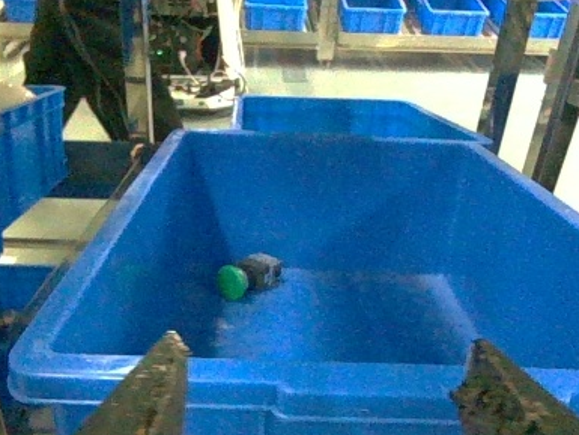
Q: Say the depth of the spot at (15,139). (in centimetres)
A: 86.1 cm
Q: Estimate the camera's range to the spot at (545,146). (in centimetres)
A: 111.5 cm
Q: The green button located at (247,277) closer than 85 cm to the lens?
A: yes
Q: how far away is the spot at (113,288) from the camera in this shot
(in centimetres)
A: 36.9 cm
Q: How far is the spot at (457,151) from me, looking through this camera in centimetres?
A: 70.8 cm
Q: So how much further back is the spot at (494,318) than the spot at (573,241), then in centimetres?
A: 14.2 cm
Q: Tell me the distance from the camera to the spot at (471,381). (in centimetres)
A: 9.5 cm
